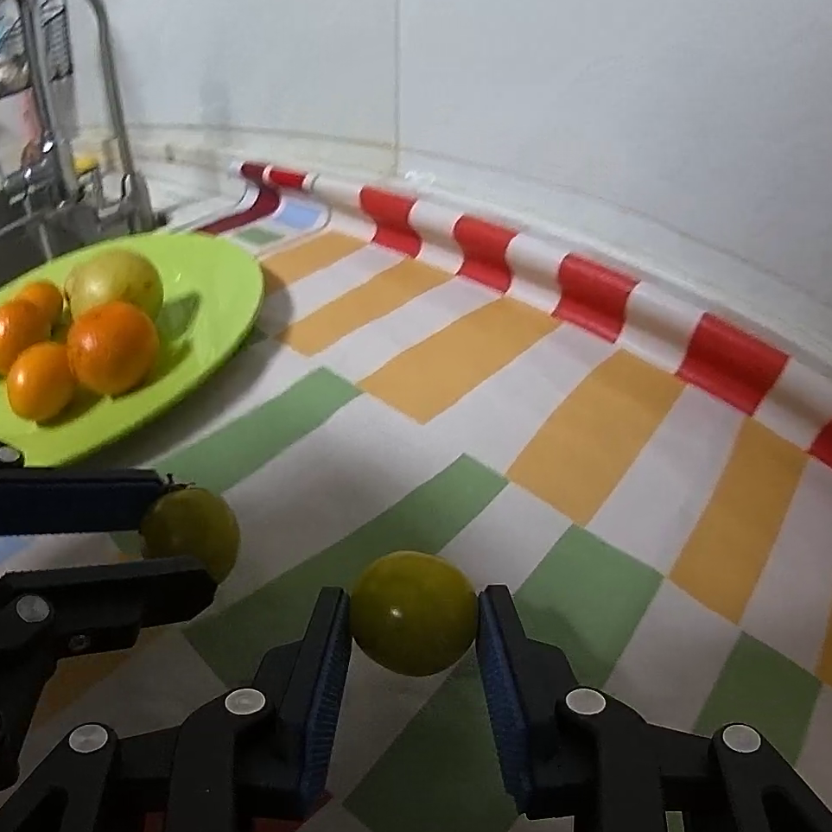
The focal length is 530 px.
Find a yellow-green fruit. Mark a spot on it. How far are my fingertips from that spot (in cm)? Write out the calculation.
Where the fingertips would meet: pixel (417, 604), depth ≈ 12.9 cm
Yellow-green fruit: pixel (415, 625), depth ≈ 10.6 cm
Ahead = object depth - fingertip depth = 10.6 - 12.9 = -2.3 cm
Right of the fingertips ≈ -0.1 cm
Down from the fingertips ≈ -0.2 cm
Straight-line distance = √(ahead² + right² + down²) = √((-2.3)² + (-0.1)² + (-0.2)²) = 2.3 cm
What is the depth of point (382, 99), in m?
0.278
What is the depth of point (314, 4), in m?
0.254
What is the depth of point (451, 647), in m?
0.108
